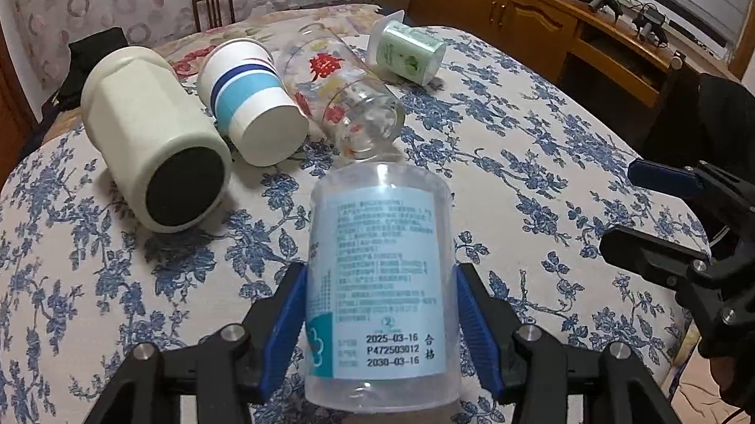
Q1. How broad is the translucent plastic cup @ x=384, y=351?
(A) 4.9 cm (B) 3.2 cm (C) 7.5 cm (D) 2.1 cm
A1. A

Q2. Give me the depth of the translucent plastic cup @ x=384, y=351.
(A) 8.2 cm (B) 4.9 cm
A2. A

